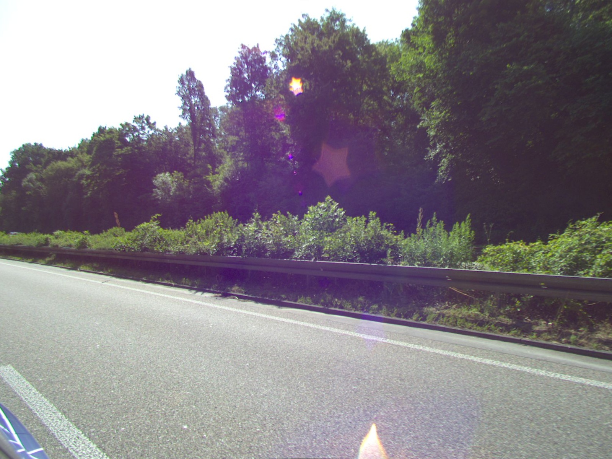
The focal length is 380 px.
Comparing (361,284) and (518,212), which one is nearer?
(361,284)

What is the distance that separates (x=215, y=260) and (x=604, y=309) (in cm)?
826

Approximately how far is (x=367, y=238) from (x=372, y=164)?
24.0m

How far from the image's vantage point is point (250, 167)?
38145 millimetres

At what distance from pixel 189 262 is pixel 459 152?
60.1 ft

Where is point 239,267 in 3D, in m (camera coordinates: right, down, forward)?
(-1.68, 0.92, 9.61)

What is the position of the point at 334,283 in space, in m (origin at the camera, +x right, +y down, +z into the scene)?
(0.63, 1.19, 8.64)

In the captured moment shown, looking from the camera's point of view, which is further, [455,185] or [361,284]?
[455,185]

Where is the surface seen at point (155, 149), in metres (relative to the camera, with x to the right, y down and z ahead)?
(-23.07, -11.84, 58.33)

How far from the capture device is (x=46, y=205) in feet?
221

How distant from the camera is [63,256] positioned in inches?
800

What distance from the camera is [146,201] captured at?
168 ft

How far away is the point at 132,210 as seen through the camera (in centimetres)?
5148

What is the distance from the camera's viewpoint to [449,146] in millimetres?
23893

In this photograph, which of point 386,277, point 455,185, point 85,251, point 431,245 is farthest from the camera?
point 455,185

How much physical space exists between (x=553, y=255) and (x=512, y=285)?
55.4 inches

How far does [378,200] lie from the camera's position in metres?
27.1

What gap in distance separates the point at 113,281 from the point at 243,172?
25.8m

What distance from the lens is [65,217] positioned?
201 feet

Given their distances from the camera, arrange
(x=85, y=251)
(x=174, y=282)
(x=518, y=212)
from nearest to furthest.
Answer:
(x=174, y=282), (x=85, y=251), (x=518, y=212)

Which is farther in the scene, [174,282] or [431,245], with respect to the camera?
[174,282]

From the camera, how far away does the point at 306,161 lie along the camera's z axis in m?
35.3

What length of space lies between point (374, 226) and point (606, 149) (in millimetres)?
14183
